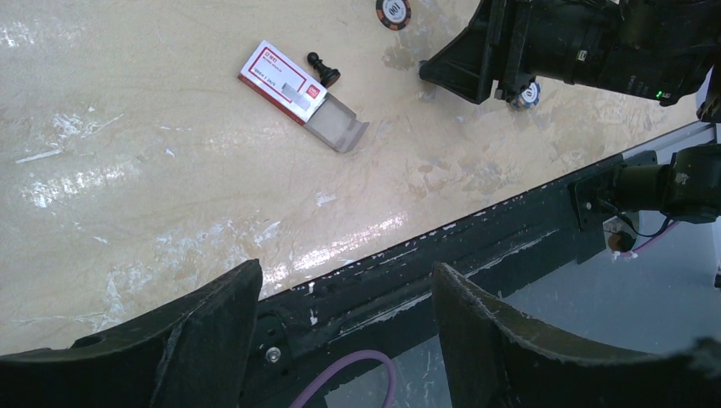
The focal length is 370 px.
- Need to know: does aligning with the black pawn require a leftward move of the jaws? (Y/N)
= Y
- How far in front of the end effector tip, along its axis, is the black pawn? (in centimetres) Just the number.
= 22.8
